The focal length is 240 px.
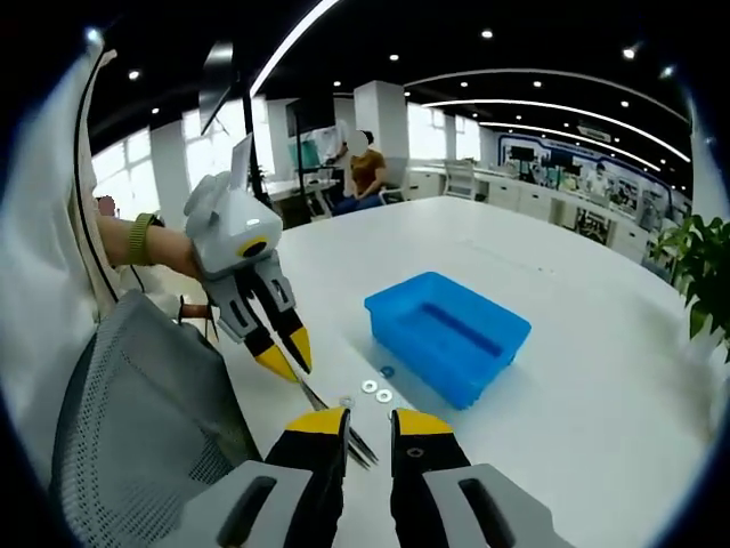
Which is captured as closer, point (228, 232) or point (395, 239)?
point (228, 232)

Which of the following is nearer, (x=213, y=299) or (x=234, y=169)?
(x=213, y=299)

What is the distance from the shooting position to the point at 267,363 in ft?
0.68

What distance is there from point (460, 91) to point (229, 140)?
4.47m

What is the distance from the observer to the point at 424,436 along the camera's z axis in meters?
0.07

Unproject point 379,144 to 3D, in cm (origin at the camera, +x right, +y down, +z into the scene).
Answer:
(18.2, -247.5, 355.4)

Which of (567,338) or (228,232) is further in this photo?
(567,338)

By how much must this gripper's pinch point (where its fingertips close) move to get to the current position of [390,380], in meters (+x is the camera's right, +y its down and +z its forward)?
(0.020, 0.035, 0.122)

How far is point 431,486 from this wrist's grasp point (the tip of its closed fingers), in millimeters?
82

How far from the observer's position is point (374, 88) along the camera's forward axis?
3.01 m

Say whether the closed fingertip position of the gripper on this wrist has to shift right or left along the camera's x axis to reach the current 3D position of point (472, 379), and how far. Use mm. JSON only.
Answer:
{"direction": "right", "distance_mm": 83}

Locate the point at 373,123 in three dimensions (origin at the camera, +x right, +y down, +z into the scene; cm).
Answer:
(8.7, -286.6, 343.7)

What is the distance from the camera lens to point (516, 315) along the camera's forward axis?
0.788 ft

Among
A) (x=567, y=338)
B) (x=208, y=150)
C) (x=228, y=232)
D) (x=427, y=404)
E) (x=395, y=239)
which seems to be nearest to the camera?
(x=228, y=232)

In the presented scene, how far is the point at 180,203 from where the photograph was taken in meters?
3.01

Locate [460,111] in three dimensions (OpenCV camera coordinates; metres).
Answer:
(2.339, -4.569, 4.567)

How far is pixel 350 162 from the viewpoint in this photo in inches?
84.14

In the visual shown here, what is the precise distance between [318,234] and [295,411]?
0.55 metres

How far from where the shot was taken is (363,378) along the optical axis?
0.25m

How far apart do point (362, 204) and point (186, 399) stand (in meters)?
2.20

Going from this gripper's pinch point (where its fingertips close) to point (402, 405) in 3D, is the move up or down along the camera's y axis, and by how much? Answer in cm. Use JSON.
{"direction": "down", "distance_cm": 5.3}

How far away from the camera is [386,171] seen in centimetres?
214.4

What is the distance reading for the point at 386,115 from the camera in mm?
3339

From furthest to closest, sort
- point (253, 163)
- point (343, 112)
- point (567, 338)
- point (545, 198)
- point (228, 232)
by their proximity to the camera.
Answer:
point (343, 112), point (545, 198), point (253, 163), point (567, 338), point (228, 232)

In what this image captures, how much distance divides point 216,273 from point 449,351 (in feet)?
0.86

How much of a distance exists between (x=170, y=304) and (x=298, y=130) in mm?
1657

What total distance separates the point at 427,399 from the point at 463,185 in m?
2.98
